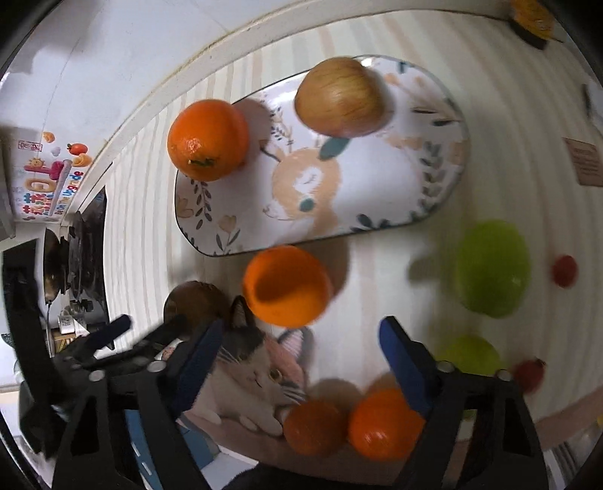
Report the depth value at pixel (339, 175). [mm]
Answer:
172 millimeters
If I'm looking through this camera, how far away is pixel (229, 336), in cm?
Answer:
23 centimeters
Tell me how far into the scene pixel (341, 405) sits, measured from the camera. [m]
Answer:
0.18 meters
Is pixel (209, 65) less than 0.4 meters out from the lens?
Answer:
yes
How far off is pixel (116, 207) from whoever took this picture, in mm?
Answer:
362 millimeters
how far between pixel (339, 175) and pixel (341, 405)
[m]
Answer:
0.20 meters
